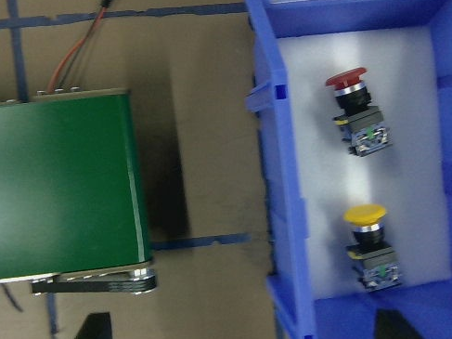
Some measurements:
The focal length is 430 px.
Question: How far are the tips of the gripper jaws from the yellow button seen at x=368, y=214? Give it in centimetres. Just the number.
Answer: 27.8

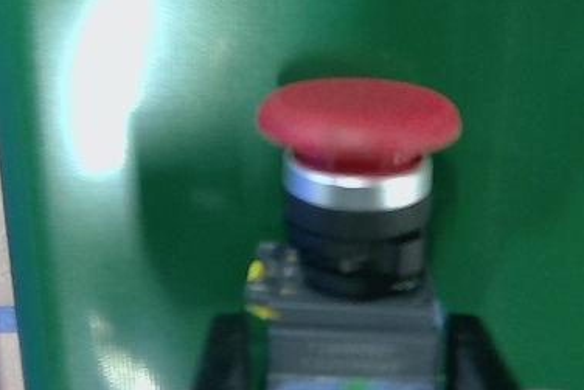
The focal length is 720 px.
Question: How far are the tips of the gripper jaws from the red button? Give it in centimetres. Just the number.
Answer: 5.4

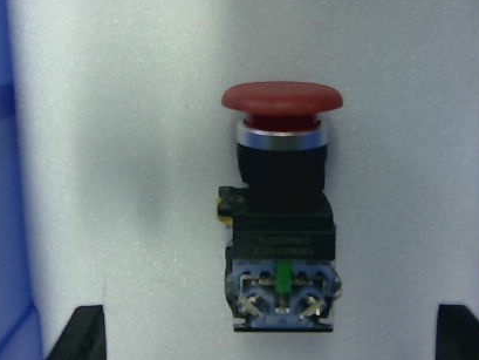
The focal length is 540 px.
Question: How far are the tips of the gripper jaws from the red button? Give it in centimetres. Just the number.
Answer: 6.2

